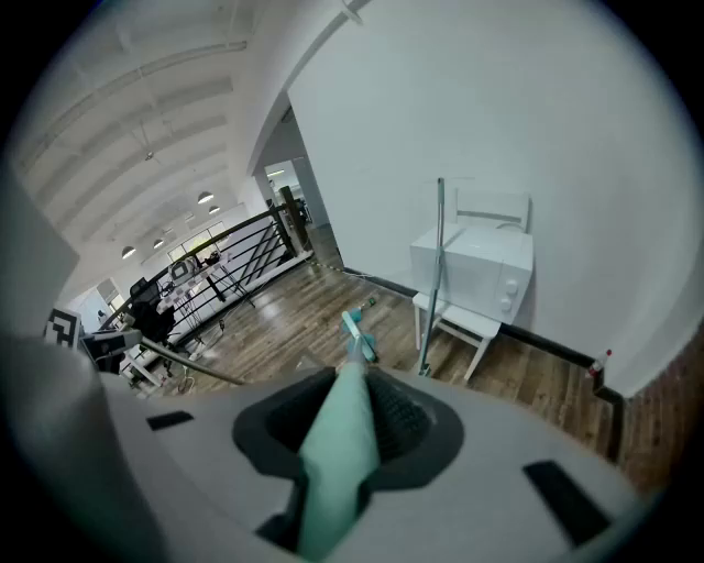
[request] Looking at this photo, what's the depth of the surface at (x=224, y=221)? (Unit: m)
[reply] Roughly 5.287 m from the viewpoint.
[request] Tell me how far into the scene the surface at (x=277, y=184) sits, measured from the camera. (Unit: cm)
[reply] Roughly 441.0 cm.
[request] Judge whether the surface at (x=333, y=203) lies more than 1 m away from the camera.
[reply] Yep
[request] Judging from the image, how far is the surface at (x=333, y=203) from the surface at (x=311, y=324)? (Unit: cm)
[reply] 115.1 cm or so.
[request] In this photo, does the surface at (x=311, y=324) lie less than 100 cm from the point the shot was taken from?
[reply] Nope
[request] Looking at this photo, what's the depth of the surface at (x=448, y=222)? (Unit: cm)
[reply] Around 73.0 cm.
